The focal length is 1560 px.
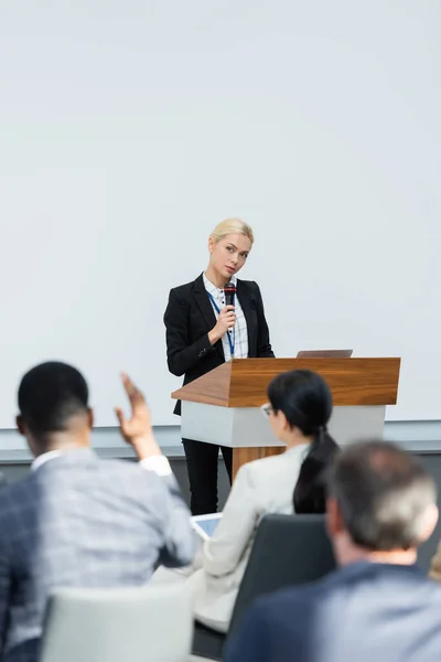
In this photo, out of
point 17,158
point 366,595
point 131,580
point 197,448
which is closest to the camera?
point 366,595

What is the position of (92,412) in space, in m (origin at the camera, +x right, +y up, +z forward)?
(-0.27, -0.17, 3.25)

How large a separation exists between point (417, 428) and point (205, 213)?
2.19m

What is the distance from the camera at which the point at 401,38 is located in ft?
32.9

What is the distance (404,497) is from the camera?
208 centimetres

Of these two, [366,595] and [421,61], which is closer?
[366,595]

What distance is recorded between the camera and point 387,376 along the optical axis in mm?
6186

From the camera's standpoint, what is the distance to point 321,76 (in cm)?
980

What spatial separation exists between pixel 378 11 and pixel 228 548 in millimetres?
6554

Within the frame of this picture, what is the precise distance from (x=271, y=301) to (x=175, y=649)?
7.05 meters

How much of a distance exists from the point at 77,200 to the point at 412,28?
103 inches

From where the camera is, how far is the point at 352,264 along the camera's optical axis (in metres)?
10.1

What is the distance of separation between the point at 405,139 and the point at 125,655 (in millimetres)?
7817

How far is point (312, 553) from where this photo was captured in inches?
135

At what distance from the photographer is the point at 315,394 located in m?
4.16

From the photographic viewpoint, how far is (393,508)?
2.08m

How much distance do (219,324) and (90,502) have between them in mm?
3339

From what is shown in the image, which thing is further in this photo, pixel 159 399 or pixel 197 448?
pixel 159 399

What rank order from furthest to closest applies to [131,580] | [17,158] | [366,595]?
[17,158] > [131,580] > [366,595]

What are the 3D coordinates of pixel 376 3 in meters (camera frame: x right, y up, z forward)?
(0.99, 2.07, 9.87)

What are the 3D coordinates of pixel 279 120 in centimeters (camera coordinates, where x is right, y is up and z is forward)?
(36, 130, 965)

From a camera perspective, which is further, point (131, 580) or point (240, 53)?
point (240, 53)

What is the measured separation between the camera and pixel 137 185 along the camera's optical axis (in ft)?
30.1
